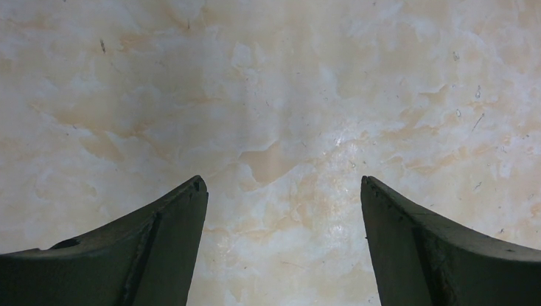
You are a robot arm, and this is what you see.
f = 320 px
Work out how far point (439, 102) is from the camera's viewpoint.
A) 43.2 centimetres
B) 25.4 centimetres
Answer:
B
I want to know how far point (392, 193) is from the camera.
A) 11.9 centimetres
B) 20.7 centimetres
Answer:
A
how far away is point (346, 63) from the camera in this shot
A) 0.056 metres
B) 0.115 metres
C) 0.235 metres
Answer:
C
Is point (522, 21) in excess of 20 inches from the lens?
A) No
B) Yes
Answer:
A
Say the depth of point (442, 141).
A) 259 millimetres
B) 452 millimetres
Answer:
A
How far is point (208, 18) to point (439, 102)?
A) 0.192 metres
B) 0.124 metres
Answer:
A
